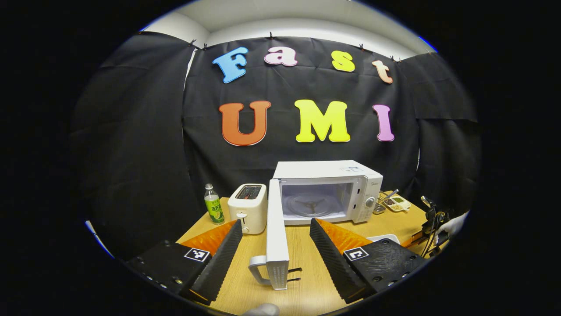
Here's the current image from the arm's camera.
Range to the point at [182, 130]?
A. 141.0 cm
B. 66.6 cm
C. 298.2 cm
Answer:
B
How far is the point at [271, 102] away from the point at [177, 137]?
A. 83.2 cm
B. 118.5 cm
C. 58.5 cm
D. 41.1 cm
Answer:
C
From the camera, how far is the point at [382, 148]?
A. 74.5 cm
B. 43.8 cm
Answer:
A
